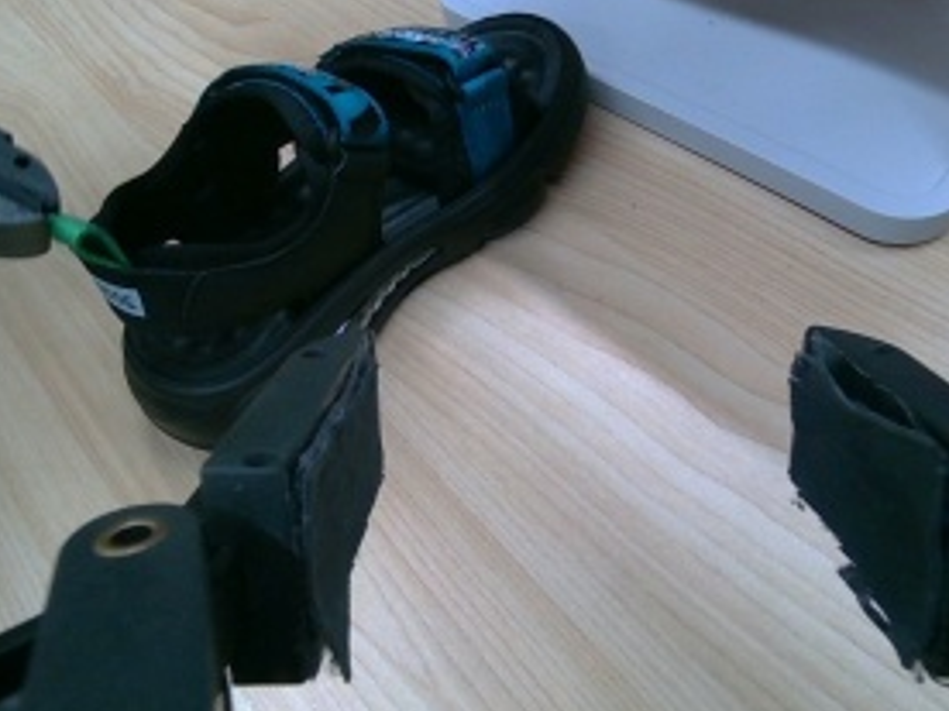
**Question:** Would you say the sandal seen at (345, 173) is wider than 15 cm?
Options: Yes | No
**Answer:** No

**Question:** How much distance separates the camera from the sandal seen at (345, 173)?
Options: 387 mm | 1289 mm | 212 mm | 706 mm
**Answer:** 212 mm

